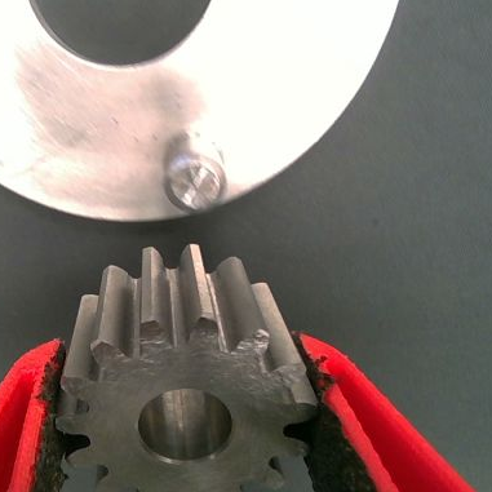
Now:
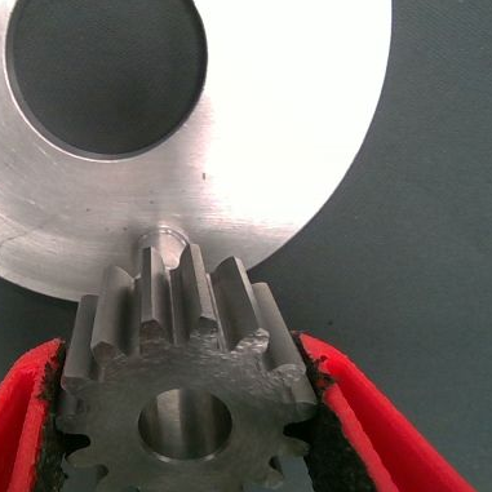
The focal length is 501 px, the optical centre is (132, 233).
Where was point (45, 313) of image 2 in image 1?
[83, 237]
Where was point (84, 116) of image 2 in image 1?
[104, 27]
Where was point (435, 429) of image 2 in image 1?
out of view
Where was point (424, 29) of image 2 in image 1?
out of view
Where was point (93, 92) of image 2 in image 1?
out of view
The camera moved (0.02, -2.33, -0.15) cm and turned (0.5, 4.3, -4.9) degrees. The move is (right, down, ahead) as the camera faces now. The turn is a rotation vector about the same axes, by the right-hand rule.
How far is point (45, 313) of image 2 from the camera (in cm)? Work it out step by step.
In image 1: (83, 237)
Lens distortion: small
With the camera's turn undone = (83, 237) rotated by (-0.5, -4.3, 4.9) degrees = (44, 236)
Shift in y = 236 - 313 = -77 px
Pixels from centre = 236 - 233 = 3 px
Depth = (focal length × move down - pixels from centre × move ahead) / shift = (501 × (-2.33) - 3 × (-0.15)) / (-77) = (-1167.33 - (-0.45)) / (-77) = -1166.88 / (-77) = 15.2 cm
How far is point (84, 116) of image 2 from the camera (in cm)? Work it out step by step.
In image 1: (104, 27)
Lens distortion: small
With the camera's turn undone = (104, 27) rotated by (-0.5, -4.3, 4.9) degrees = (84, 28)
Shift in y = 28 - 116 = -88 px
Pixels from centre = 28 - 233 = -205 px
Depth = (focal length × move down - pixels from centre × move ahead) / shift = (501 × (-2.33) - (-205) × (-0.15)) / (-88) = (-1167.33 - 30.75) / (-88) = -1198.08 / (-88) = 13.6 cm
